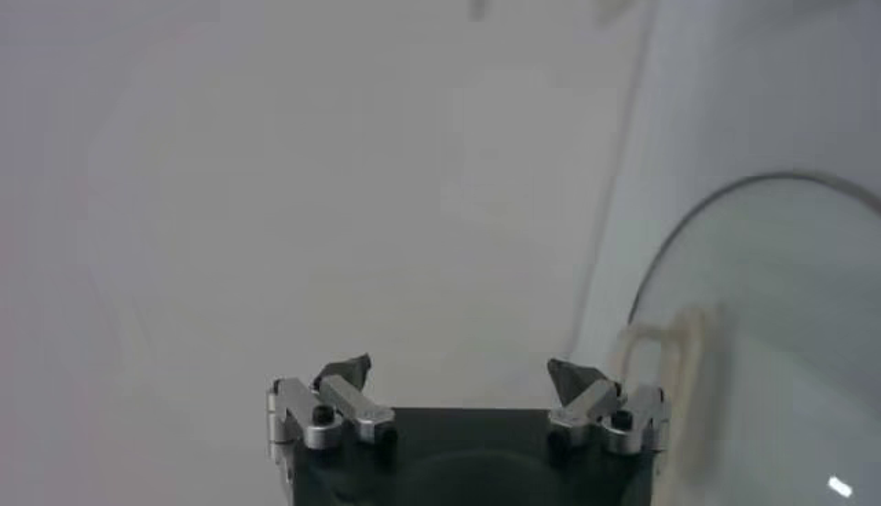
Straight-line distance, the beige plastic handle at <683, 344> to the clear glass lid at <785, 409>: 5.6 centimeters.
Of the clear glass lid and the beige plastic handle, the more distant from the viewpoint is the beige plastic handle.
